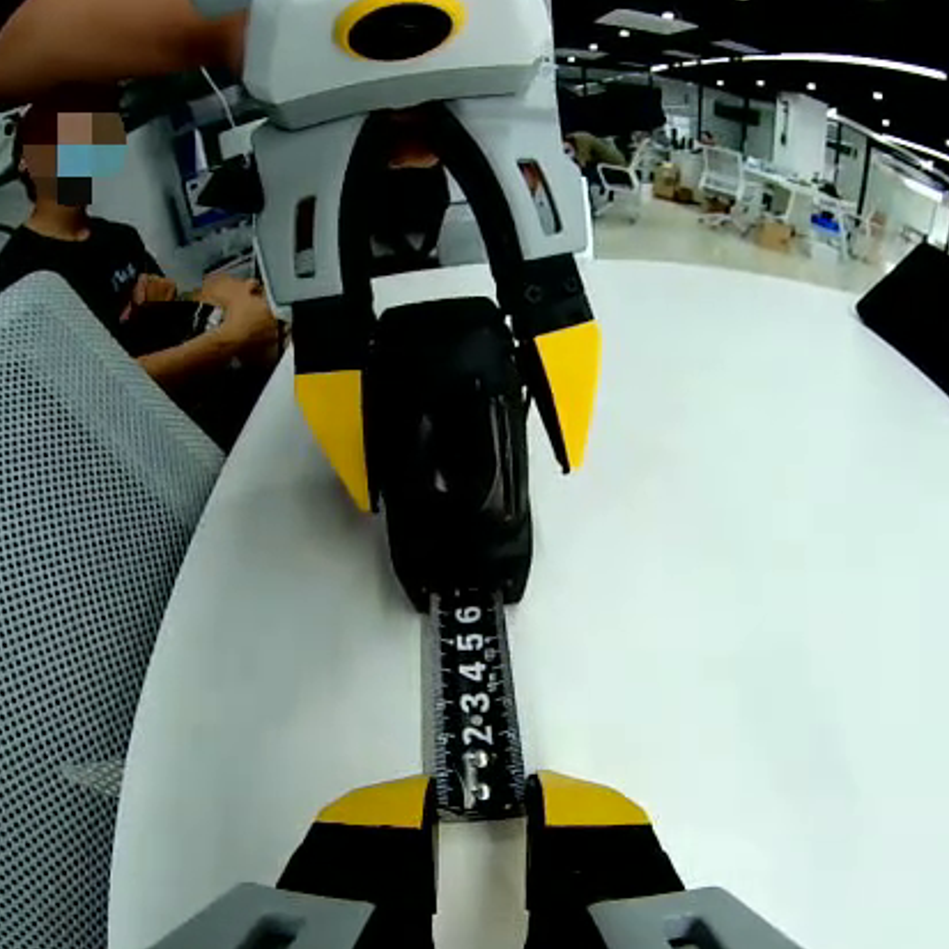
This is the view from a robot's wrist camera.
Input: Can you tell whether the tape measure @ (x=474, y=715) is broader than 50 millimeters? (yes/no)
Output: No.
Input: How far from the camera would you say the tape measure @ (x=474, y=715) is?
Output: The depth is 129 millimeters.
